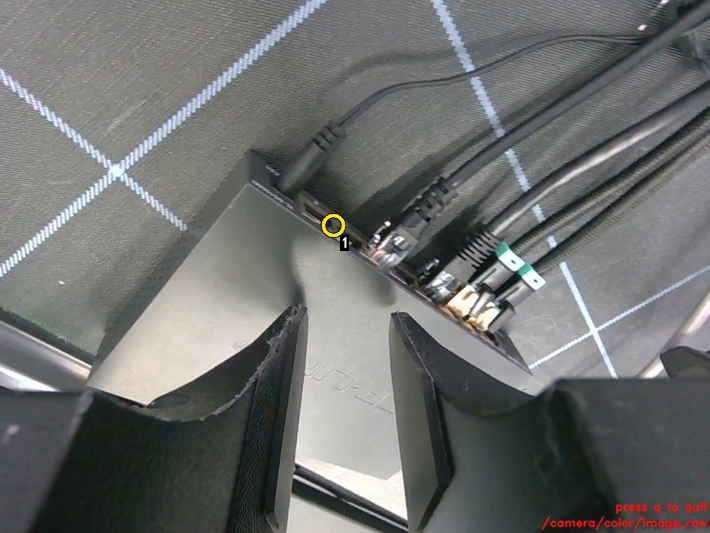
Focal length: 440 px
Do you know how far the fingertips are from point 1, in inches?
Close to 1.3 inches.
